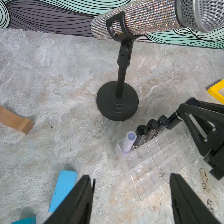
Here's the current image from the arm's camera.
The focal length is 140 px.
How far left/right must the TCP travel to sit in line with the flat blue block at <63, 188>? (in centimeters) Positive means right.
-11.4
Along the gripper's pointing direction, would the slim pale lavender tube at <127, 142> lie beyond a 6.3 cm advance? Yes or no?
Yes.
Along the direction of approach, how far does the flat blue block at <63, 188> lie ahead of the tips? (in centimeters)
8.4
